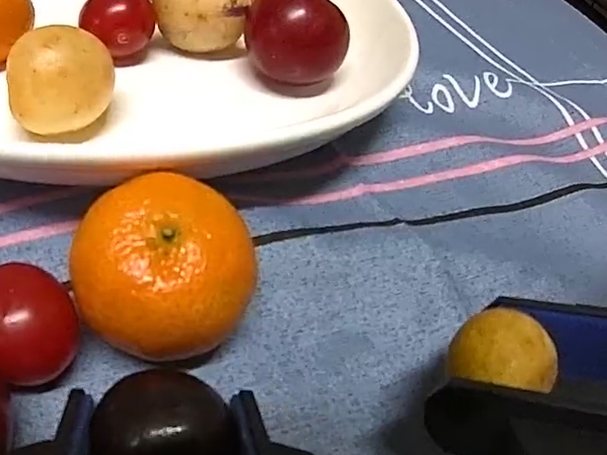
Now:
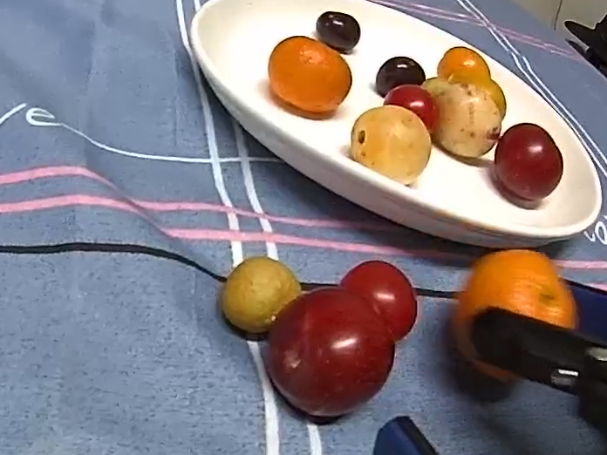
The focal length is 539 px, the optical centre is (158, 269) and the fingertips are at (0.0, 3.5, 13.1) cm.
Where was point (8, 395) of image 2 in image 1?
out of view
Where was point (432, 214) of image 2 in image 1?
[91, 166]
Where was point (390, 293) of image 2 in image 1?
[24, 309]
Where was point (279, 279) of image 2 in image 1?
out of view
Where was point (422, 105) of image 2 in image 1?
[123, 9]
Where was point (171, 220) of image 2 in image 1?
out of view
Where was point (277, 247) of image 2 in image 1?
out of view
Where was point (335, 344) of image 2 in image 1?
out of view
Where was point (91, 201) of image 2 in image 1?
out of view
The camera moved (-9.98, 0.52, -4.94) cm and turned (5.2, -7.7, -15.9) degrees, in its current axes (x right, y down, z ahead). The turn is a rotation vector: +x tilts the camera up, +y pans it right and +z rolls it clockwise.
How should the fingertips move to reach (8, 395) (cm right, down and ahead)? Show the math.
Match in image 1: out of view, so can't triangulate
Depth by eye ≈ 15.4 cm
Right of the camera ≈ -4.5 cm
Down from the camera ≈ 3.8 cm
From the fingertips = (right, down, depth) − fingertips = (-4.5, 3.8, 15.4) − (0.0, 3.5, 13.1) = (-4.5, 0.3, 2.3) cm
If I closed now, would that point be between the fingertips? no
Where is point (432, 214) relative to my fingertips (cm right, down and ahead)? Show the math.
Match in image 1: (91, 166)
Lens distortion: too large to triangulate
Depth by eye ≈ 18.4 cm
Right of the camera ≈ 10.3 cm
Down from the camera ≈ -2.1 cm
From the fingertips = (right, down, depth) − fingertips = (10.3, -2.1, 18.4) − (0.0, 3.5, 13.1) = (10.3, -5.6, 5.3) cm
If I closed now, would that point be between the fingertips? no
